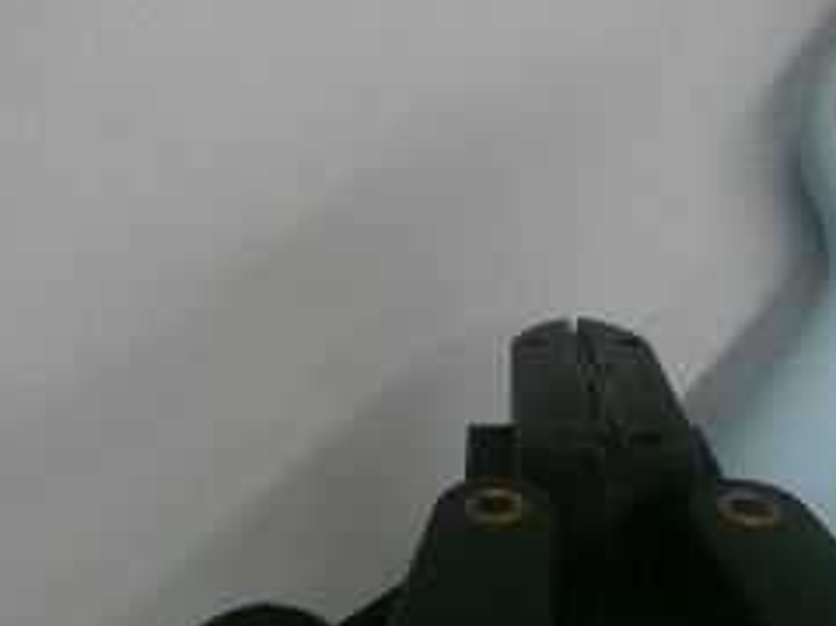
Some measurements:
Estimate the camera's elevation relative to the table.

14.7 cm

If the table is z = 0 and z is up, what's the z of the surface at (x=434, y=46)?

0.0 cm

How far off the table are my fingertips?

3.6 cm

